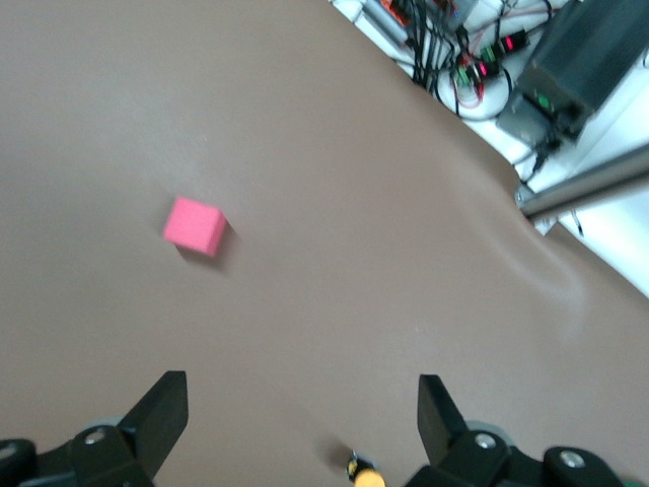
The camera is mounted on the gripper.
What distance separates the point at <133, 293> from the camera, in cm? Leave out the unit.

55.3

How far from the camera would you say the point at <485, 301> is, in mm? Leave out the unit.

602

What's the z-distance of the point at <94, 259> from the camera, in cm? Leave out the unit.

55.5

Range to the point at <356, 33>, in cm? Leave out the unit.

64.6

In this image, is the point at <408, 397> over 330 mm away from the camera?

yes

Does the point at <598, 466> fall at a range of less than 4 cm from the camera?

no

